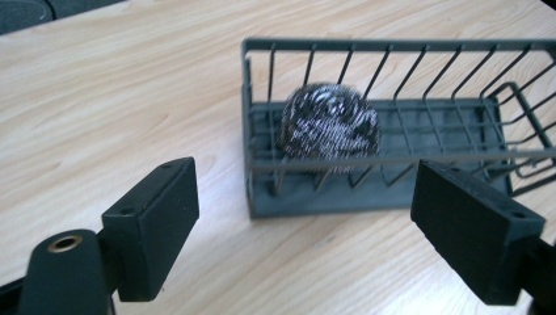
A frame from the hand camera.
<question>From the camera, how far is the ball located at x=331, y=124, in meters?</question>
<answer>about 0.181 m</answer>
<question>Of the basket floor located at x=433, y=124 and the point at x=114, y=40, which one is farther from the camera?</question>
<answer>the point at x=114, y=40</answer>
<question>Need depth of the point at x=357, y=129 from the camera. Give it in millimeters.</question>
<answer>about 181 mm</answer>
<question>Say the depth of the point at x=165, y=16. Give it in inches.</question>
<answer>about 13.1 in</answer>
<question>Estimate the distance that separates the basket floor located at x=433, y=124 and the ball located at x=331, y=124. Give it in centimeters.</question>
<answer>about 12.2 cm</answer>
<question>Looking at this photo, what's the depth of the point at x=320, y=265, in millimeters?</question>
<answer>about 224 mm</answer>
